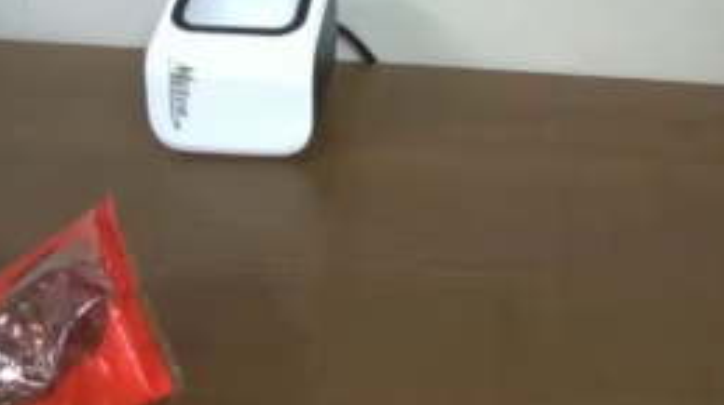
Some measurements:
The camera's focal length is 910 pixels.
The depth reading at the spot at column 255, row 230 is 45.9 centimeters.
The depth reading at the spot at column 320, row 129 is 55.1 centimeters.
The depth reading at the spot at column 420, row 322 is 39.0 centimeters.
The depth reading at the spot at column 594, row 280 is 40.9 centimeters.
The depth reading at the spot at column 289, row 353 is 37.9 centimeters.
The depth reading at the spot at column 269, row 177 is 50.3 centimeters.
